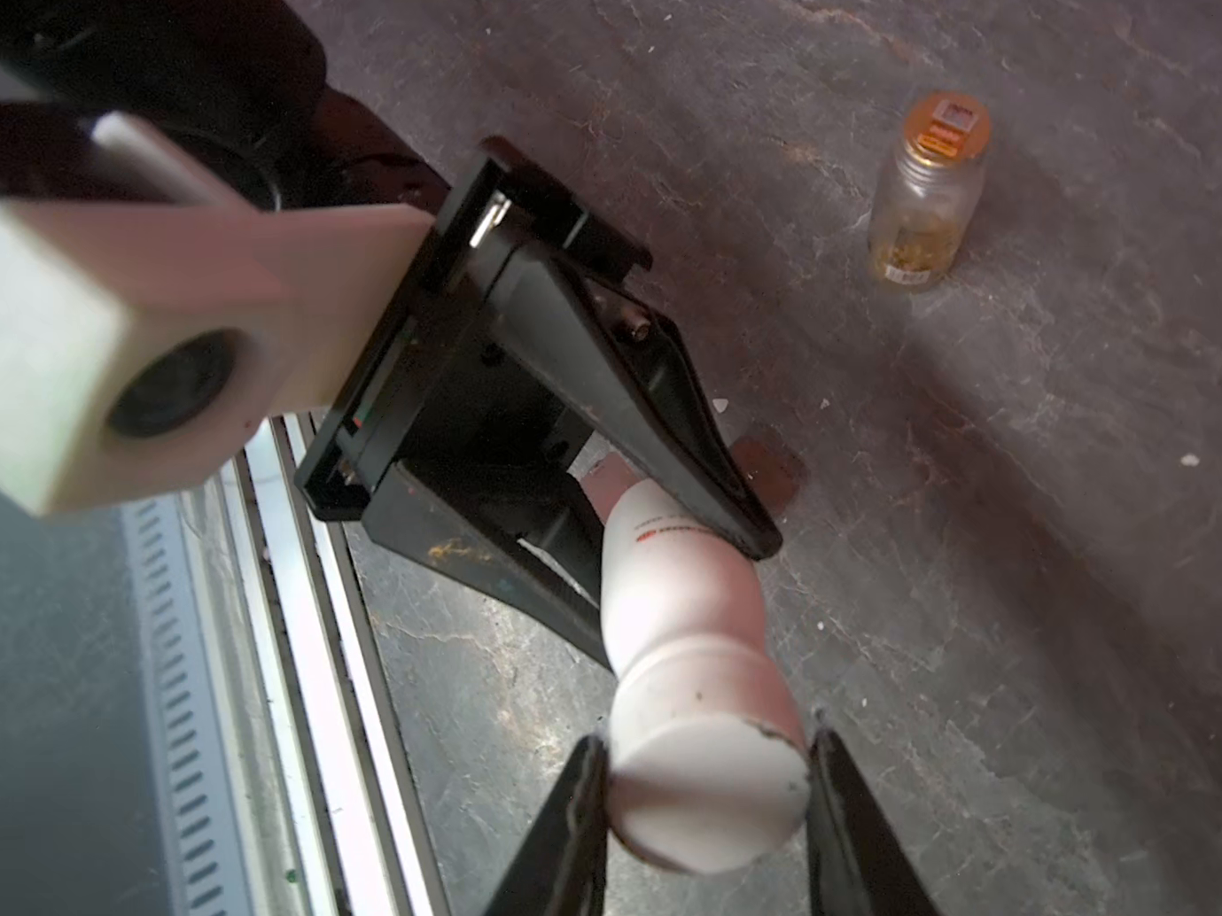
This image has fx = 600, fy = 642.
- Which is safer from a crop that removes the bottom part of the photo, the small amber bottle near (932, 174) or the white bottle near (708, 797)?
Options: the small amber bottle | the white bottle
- the small amber bottle
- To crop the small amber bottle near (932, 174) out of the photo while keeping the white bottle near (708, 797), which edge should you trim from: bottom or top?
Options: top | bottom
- top
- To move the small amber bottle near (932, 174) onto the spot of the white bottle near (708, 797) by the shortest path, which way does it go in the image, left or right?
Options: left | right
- left
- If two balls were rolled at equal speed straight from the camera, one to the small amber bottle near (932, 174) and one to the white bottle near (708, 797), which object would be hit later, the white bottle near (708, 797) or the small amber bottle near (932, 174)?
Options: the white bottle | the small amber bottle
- the small amber bottle
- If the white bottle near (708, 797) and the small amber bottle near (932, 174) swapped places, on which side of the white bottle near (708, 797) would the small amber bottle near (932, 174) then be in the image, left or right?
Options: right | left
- left
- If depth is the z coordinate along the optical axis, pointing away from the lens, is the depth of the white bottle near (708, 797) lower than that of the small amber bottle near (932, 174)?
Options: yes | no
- yes
